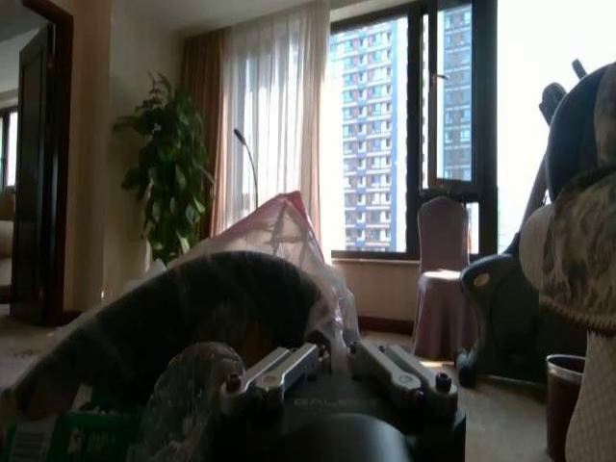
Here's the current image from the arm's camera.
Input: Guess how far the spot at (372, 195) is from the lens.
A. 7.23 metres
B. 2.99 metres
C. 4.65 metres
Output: B.
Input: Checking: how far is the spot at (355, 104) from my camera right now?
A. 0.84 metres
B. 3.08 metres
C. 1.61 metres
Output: B.
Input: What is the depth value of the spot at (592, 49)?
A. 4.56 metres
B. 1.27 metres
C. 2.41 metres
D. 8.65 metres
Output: C.
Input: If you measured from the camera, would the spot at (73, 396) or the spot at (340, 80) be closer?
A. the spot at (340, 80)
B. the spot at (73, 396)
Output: B.
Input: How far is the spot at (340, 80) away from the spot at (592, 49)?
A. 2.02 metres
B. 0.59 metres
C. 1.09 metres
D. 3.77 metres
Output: A.
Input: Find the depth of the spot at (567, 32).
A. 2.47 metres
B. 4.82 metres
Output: A.
